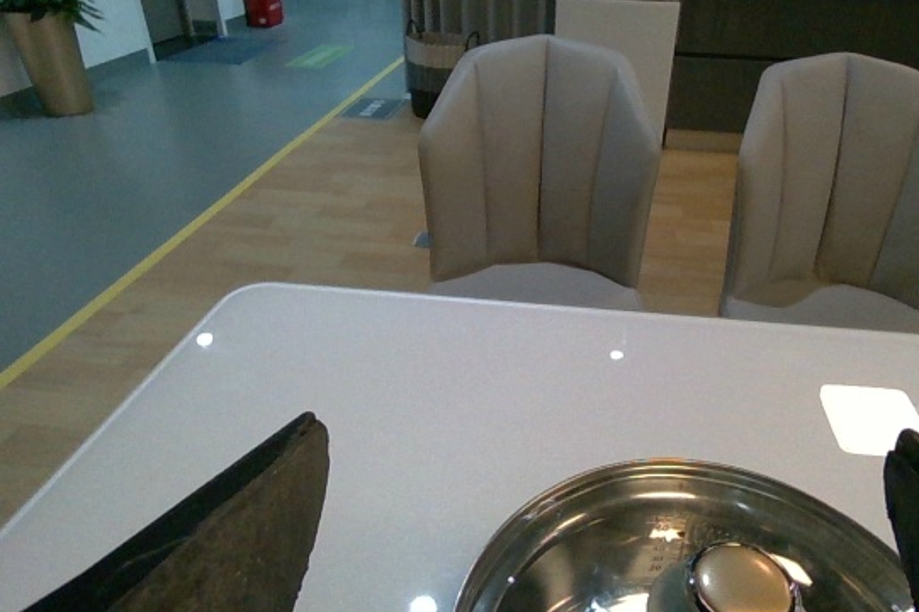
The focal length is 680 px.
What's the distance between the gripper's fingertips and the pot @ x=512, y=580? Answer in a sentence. The distance separating the pot @ x=512, y=580 from the fingertips is 0.27 m.
